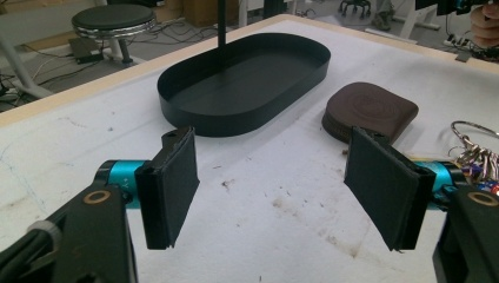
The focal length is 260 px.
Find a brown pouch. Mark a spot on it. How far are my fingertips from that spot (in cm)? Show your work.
Where the fingertips would meet: at (272, 155), depth ≈ 11.2 cm
Brown pouch: at (364, 106), depth ≈ 29.3 cm
Forward = object depth - fingertip depth = 29.3 - 11.2 = 18.1 cm
Right of the fingertips ≈ 12.3 cm
Down from the fingertips ≈ -4.6 cm
Total distance = sqrt(forward^2 + right^2 + down^2) = sqrt(18.1^2 + 12.3^2 + (-4.6)^2) = 22.4 cm
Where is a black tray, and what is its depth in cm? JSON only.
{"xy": [230, 87], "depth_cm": 36.6}
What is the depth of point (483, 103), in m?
0.368
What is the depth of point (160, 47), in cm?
188.5
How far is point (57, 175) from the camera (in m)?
0.231
